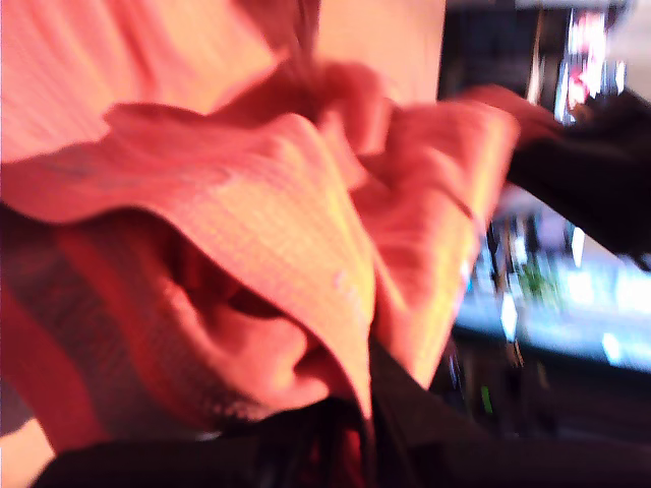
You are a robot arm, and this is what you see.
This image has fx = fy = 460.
From the camera's viewpoint, the farther of the spot at <90, 113> and the spot at <26, 20> is the spot at <90, 113>.
The range from the camera to the spot at <56, 277> is 107 mm.
The distance between the lens and the spot at <62, 316> is 106 mm.
The image puts the spot at <199, 104> at a depth of 210 mm.
From where the picture was taken, the spot at <422, 291> is about 157 mm away.
